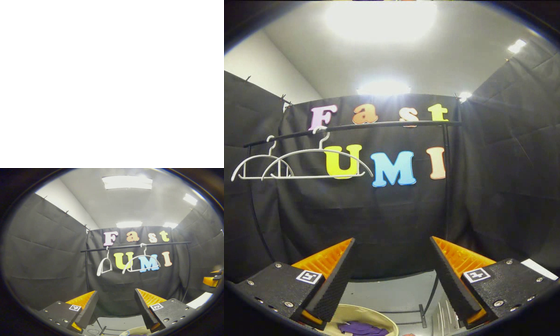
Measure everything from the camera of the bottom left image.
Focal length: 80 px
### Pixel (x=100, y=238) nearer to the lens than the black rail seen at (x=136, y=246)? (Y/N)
N.

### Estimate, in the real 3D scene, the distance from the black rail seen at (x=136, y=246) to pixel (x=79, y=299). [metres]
0.501 metres.

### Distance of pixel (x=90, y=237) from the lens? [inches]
59.3 inches.

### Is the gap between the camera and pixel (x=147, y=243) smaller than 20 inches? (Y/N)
N.

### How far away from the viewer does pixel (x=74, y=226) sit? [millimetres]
1205 millimetres.

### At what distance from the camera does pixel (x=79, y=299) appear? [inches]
3.9 inches.

